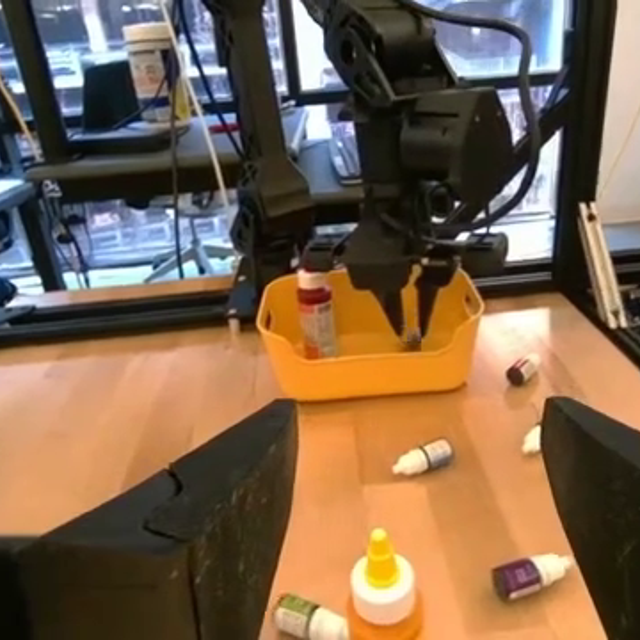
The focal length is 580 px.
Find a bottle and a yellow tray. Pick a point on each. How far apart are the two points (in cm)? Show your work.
Bottle: at (383, 612), depth ≈ 23.6 cm
Yellow tray: at (376, 370), depth ≈ 50.7 cm
Difference in the image plane ≈ 7.9 cm
Depth difference = 50.7 - 23.6 = 27.1 cm
Distance = √(difference in the image plane² + depth difference²) = √(7.9² + 27.1²) = 28.2 cm
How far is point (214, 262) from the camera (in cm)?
302.1
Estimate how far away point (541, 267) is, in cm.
74.2
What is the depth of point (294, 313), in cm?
60.0
